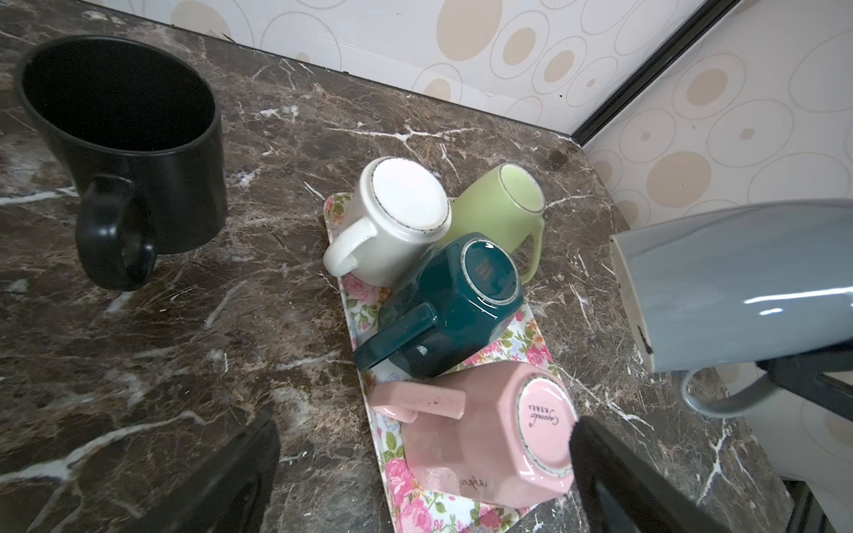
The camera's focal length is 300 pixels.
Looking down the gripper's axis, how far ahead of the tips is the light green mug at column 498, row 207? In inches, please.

8.0 inches

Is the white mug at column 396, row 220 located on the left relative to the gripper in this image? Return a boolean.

True

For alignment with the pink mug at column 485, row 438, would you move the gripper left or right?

Right

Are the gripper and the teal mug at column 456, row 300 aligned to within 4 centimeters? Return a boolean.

True

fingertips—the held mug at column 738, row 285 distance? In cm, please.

16.4 centimeters

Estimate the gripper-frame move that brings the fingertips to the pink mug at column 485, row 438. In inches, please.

Right: 1.4 inches, down: 2.4 inches, forward: 1.7 inches

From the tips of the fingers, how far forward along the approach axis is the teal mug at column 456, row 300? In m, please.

0.095 meters

